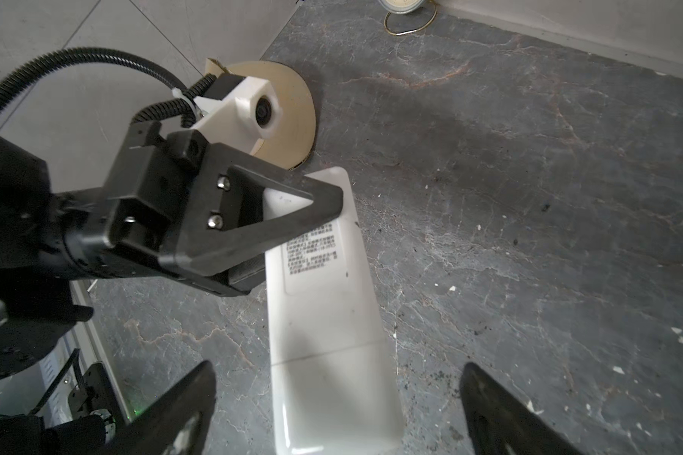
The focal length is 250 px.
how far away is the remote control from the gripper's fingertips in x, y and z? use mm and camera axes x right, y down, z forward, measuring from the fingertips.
(-4, -13, 22)
